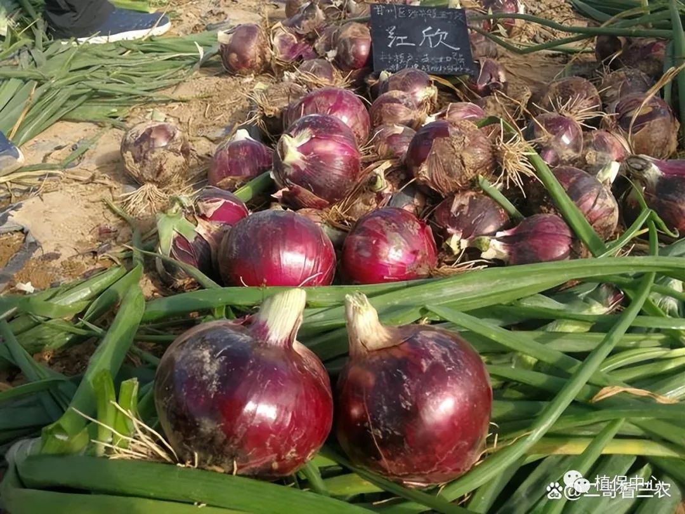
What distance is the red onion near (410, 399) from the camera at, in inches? 19.5 inches
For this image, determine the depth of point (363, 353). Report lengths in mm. 520 millimeters
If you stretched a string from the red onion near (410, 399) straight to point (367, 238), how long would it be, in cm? 23.3 centimeters
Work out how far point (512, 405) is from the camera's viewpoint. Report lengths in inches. 21.6 inches
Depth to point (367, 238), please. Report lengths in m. 0.708 meters
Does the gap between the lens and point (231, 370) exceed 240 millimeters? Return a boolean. true
